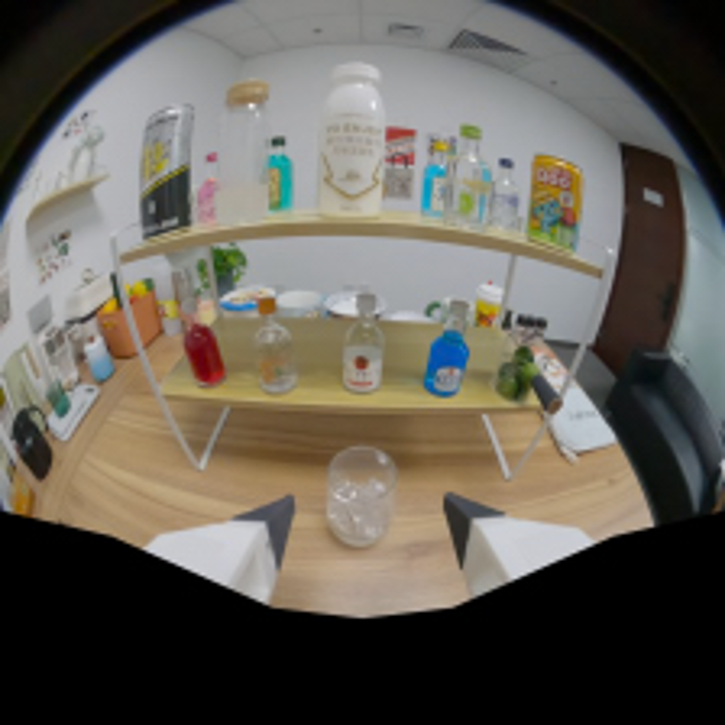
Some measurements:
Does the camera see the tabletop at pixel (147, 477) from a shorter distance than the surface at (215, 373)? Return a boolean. false
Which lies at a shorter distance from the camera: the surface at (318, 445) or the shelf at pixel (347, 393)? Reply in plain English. Looking at the surface at (318, 445) and the shelf at pixel (347, 393), what sits nearer the lens is the shelf at pixel (347, 393).
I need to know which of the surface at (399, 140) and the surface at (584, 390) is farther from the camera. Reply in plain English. Checking the surface at (399, 140) against the surface at (584, 390), the farther from the camera turns out to be the surface at (584, 390).
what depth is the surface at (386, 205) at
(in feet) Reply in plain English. The photo places the surface at (386, 205) at a depth of 5.7 feet.
